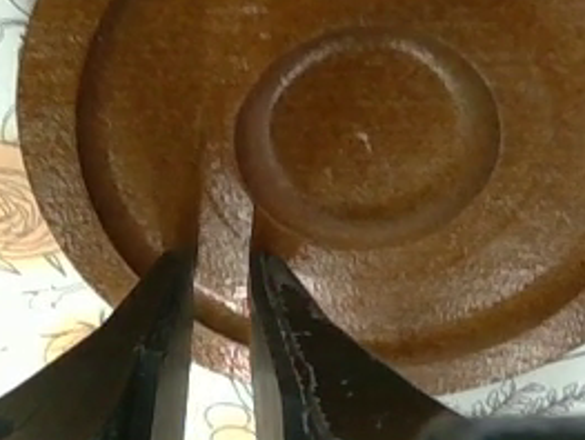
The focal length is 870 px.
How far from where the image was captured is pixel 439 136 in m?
0.142

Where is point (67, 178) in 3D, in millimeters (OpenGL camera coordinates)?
(-38, 7, -146)

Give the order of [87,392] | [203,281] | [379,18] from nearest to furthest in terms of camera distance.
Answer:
[87,392] < [379,18] < [203,281]

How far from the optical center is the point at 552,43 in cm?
13.2

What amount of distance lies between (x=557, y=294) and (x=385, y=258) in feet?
0.101

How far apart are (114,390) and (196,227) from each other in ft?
0.226

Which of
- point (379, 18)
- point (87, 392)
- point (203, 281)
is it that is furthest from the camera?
point (203, 281)

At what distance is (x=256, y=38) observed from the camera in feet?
0.438

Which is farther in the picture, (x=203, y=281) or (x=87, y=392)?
(x=203, y=281)

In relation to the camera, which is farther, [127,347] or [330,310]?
[330,310]

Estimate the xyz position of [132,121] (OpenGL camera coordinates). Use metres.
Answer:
(-0.026, 0.016, -0.142)

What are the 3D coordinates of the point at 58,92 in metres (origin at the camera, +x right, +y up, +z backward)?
(-0.038, 0.021, -0.137)

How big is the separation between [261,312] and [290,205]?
0.119 ft

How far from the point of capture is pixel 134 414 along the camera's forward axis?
3.22 inches

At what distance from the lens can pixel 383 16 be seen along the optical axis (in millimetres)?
131

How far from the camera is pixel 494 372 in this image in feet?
0.549

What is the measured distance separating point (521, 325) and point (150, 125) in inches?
2.96

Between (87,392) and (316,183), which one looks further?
(316,183)

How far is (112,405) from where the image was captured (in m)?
0.081

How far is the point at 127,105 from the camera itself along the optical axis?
0.460 feet

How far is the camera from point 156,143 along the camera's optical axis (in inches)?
5.66

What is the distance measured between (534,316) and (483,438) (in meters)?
0.130
